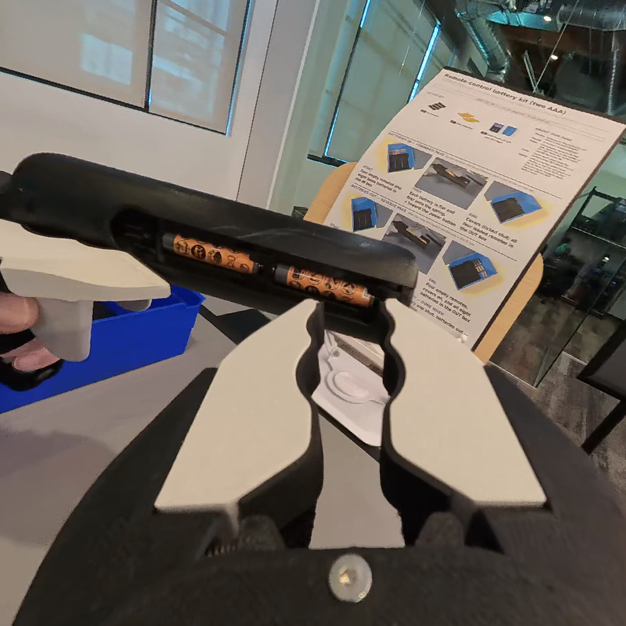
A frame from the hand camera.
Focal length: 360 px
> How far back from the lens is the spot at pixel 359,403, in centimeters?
59.2
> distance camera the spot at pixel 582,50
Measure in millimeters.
4266
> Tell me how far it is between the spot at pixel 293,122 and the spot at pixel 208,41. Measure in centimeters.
86.9
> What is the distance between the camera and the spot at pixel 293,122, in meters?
3.508
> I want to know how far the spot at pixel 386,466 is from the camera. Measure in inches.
2.9
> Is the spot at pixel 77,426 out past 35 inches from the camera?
no
